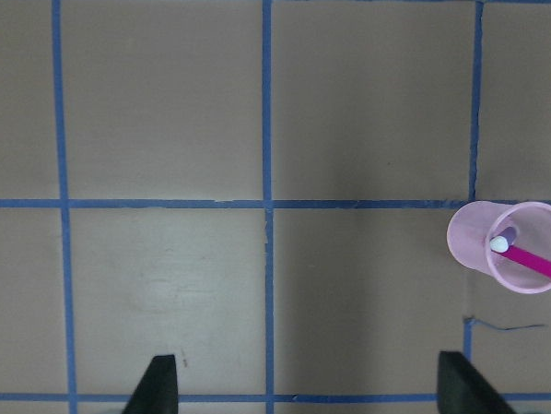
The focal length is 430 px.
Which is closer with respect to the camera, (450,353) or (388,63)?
(450,353)

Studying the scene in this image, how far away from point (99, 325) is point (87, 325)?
0.014m

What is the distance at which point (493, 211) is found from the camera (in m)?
0.433

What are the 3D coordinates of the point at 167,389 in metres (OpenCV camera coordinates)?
(-0.033, 0.056, 0.131)

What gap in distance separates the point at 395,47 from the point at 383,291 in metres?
0.286

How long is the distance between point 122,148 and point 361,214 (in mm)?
292

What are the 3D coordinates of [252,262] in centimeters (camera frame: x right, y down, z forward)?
(-2.7, 6.6, 51.0)

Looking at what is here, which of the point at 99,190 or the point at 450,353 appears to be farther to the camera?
the point at 99,190

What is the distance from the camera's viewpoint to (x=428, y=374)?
0.520 meters

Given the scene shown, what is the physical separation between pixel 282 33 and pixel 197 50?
0.099 m

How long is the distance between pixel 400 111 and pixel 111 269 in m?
0.389

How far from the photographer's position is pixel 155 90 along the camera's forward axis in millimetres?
495

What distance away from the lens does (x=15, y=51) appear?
0.490m

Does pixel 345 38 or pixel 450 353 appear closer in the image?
pixel 450 353

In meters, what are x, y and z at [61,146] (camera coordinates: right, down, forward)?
(-0.251, -0.071, 0.499)

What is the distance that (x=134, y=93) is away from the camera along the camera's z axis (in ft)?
1.623

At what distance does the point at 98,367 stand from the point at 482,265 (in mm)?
453

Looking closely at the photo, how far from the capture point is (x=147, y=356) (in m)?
0.516

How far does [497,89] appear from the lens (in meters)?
0.499

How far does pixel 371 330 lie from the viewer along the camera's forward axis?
1.693ft

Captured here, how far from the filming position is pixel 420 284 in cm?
51.3
